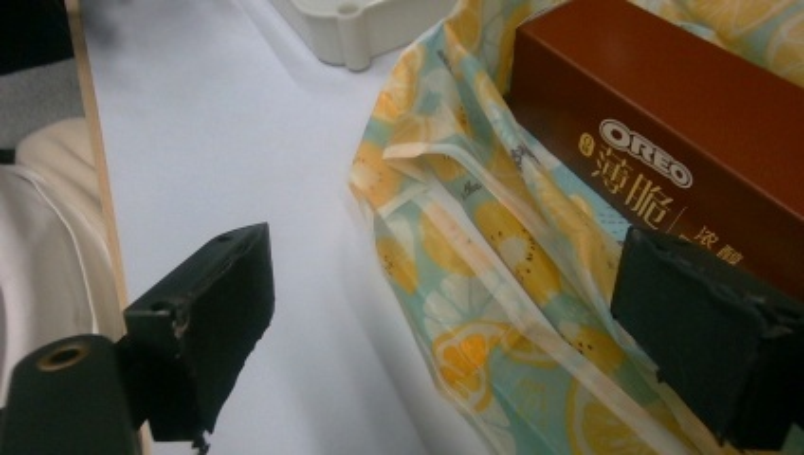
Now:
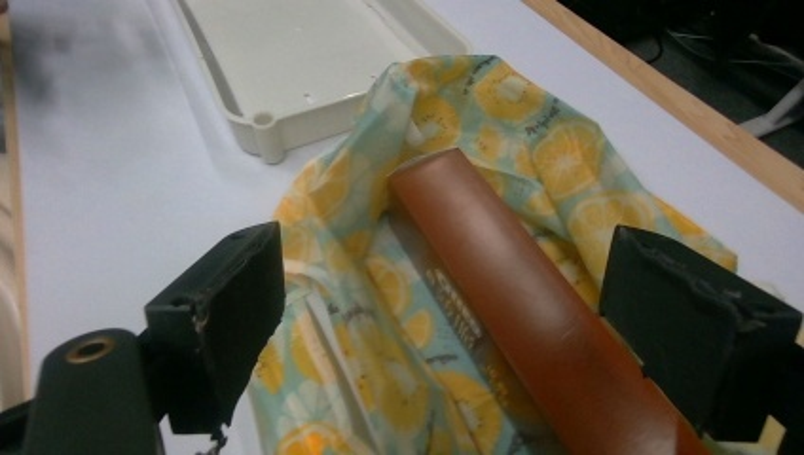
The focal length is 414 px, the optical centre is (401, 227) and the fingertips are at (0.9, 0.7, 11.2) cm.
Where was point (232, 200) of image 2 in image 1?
[320, 109]
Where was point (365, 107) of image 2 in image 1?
out of view
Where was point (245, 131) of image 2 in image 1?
[328, 29]
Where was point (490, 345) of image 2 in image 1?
[707, 188]
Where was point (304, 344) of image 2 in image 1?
[439, 233]
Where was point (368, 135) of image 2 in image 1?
out of view
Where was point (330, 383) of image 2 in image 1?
[487, 270]
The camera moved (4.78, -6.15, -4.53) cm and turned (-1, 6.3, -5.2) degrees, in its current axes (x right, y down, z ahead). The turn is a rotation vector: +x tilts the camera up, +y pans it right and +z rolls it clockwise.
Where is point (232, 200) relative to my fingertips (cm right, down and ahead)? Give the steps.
In image 1: (320, 109)
Lens distortion: small
Without the rotation = (320, 109) rotated by (1, -6.3, 5.2) degrees = (283, 89)
Shift in y = 89 - 200 = -111 px
Pixels from centre = 89 - 227 = -138 px
Depth = (focal length * move down - pixels from centre * move ahead) / shift = (414 * (-6.15) - (-138) * (-4.53)) / (-111) = (-2546.1 - 625.14) / (-111) = -3171.24 / (-111) = 28.6 cm
Right of the camera = (x - centre x) * depth / focal length = (232 - 401) * 28.6 / 414 = -11.7 cm
Down from the camera = (y - centre y) * depth / focal length = (200 - 227) * 28.6 / 414 = -1.9 cm
Offset = (right, down, depth) - fingertips = (-11.7, -1.9, 28.6) - (0.9, 0.7, 11.2) = (-12.6, -2.6, 17.4) cm
Would closing now pinch that exact spot? no
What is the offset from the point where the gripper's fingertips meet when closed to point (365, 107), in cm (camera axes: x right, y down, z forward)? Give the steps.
In image 1: out of view, so can't triangulate
Estimated depth ≈ 24.2 cm
Right of the camera = (x - centre x) * depth / focal length = (365 - 401) * 24.2 / 414 = -2.1 cm
Down from the camera = (y - centre y) * depth / focal length = (107 - 227) * 24.2 / 414 = -7.0 cm
Offset = (right, down, depth) - fingertips = (-2.1, -7.0, 24.2) - (0.9, 0.7, 11.2) = (-3.0, -7.7, 13.0) cm
Would closing now pinch that exact spot? no
